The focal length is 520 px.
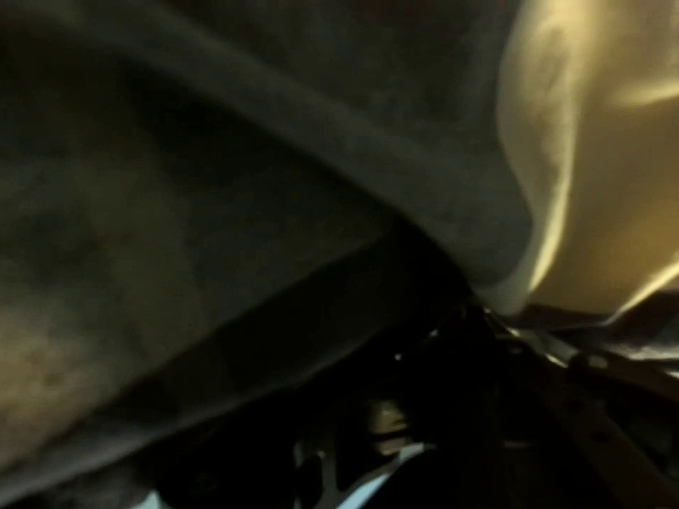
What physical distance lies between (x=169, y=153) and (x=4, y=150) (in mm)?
21

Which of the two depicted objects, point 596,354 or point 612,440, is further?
point 596,354

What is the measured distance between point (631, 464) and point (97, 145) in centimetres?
9.3

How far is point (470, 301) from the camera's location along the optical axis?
12.3 cm

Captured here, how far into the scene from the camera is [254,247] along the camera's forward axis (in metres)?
0.089

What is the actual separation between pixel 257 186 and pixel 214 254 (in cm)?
1.3

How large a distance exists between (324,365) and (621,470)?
2.08 inches

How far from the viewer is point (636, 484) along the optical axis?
73 mm

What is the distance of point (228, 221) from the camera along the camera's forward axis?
87 millimetres

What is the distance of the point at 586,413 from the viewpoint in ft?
0.304

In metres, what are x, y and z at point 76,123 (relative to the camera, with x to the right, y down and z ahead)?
(-0.037, -0.019, 0.076)

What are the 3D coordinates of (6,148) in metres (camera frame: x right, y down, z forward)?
(-0.045, -0.014, 0.072)

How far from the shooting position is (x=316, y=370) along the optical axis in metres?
0.101

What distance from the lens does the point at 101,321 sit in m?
0.080

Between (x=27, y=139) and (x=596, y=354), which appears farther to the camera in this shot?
(x=596, y=354)

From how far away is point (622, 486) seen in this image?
0.073m

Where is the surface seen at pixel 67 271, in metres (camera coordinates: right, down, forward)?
(-0.040, 0.002, 0.078)

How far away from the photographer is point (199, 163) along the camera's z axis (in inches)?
3.31
